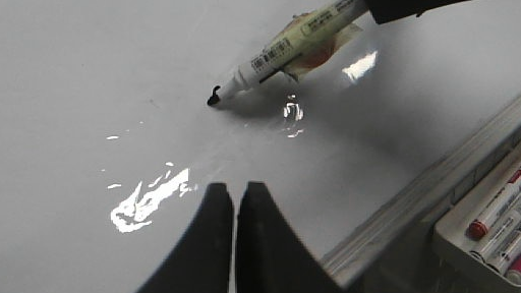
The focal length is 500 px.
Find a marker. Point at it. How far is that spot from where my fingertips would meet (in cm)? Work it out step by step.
Where the fingertips would meet: at (233, 219), depth ~ 11.6 cm
Marker: at (310, 31), depth ~ 25.7 cm
Ahead = object depth - fingertip depth = 25.7 - 11.6 = 14.1 cm
Right of the fingertips ~ 3.9 cm
Down from the fingertips ~ -5.6 cm
Total distance = sqrt(ahead**2 + right**2 + down**2) = sqrt(14.1**2 + 3.9**2 + (-5.6)**2) = 15.7 cm
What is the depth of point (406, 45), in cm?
36.4
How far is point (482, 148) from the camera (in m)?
0.361
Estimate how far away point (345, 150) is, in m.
0.315
